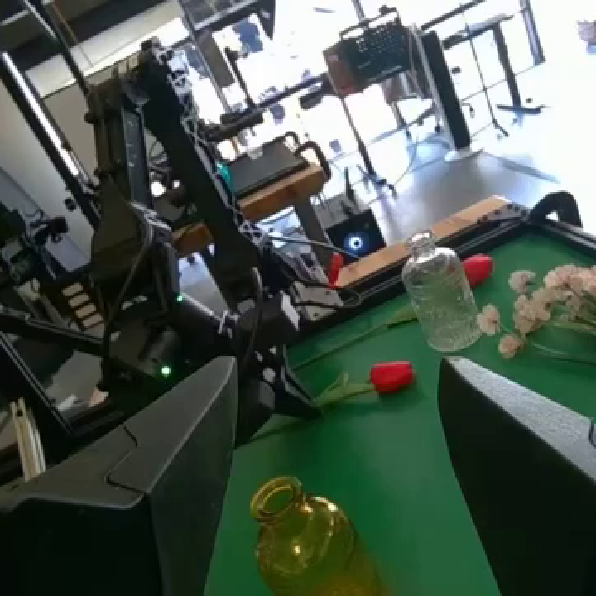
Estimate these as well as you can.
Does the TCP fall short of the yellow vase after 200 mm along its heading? No.
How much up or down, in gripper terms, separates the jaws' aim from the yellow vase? 197 mm down.
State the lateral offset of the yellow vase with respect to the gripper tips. 3 mm to the left.
